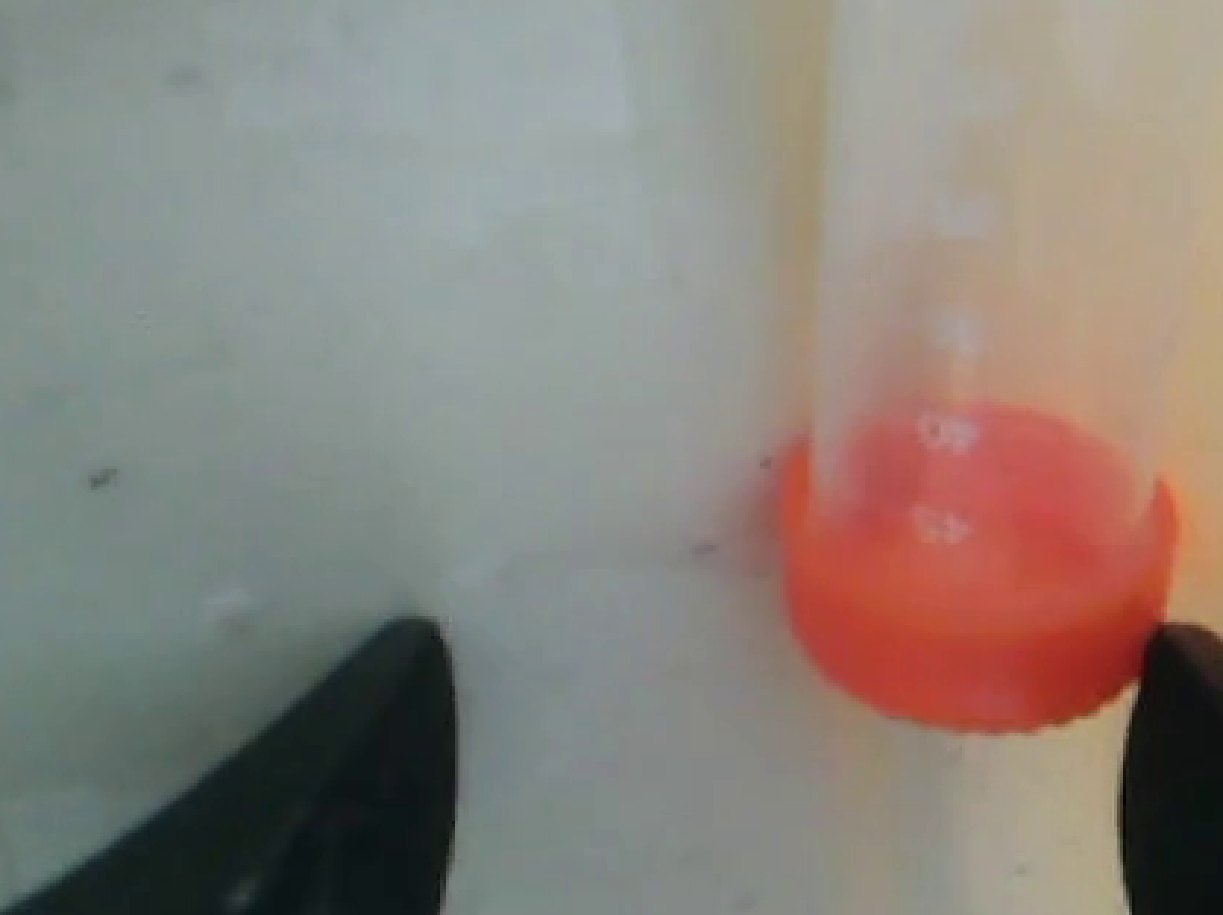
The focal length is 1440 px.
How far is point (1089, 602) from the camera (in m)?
0.12
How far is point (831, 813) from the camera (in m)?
0.14
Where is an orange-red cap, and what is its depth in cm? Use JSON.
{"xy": [998, 626], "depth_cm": 11.6}
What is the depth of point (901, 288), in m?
0.13
